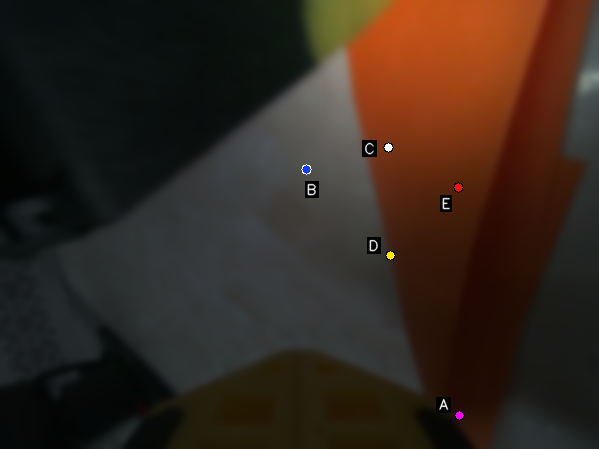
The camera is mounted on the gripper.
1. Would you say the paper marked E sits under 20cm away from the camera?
Yes
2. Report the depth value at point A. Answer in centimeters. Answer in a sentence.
The depth is 9.8cm.
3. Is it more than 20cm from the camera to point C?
No
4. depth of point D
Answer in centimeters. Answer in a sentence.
That's 10.1cm.
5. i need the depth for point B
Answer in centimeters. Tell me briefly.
11.6cm, roughly.
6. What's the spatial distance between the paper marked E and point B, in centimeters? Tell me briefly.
approx 4.8cm
